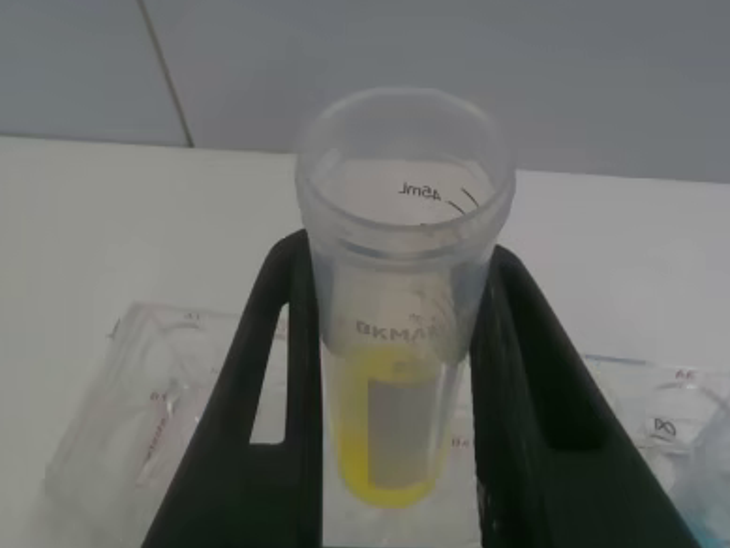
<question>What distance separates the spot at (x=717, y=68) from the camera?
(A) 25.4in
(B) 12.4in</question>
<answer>B</answer>
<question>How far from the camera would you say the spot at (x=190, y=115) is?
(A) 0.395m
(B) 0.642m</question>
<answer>A</answer>
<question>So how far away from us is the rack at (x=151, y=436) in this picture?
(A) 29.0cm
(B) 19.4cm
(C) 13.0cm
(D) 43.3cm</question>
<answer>A</answer>
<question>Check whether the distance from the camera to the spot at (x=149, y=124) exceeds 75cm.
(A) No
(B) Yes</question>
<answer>A</answer>
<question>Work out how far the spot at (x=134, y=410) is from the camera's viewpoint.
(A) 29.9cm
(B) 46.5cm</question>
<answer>A</answer>
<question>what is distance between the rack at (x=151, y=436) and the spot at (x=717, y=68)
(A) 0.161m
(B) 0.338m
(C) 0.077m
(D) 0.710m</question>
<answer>B</answer>
